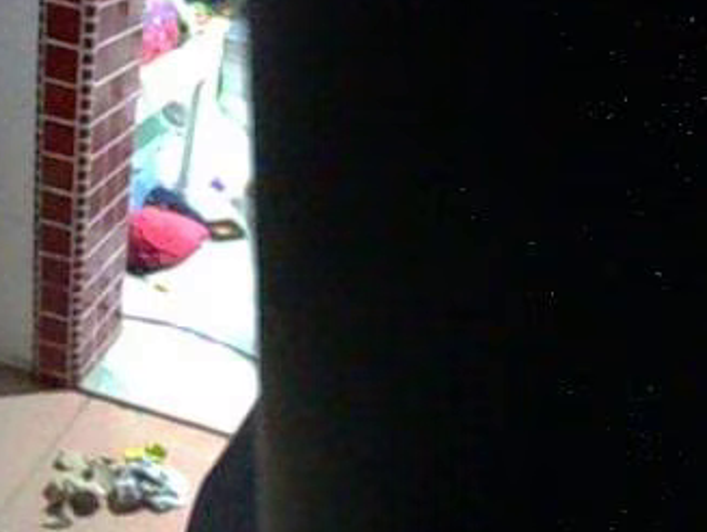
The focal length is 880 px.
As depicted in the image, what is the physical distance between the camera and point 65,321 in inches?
48.56

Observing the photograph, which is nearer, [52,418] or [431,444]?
[431,444]

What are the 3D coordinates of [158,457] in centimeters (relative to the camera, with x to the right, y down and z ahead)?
(-25.5, 25.0, 117.0)

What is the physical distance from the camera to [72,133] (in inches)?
42.62

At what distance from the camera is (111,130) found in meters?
1.158

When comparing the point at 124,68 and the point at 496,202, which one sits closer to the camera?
the point at 496,202

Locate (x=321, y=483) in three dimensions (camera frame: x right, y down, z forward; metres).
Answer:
(-0.003, 0.017, 0.072)

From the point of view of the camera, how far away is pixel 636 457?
0.206 feet

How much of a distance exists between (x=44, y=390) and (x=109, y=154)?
14.24 inches

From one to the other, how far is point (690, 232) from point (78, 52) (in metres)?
1.063

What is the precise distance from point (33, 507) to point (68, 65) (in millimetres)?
540

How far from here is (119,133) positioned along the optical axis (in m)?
1.186

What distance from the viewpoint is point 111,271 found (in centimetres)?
131.0

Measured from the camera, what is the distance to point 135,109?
1218 mm

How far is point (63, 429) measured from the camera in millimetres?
1217

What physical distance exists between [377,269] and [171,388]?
1311 millimetres

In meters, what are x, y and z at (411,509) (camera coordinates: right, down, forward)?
(0.005, 0.019, 0.068)

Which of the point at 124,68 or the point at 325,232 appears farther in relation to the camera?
the point at 124,68

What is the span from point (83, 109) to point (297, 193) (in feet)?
3.506

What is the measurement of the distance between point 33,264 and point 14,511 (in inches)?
12.76

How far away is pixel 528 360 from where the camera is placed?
2.38 inches
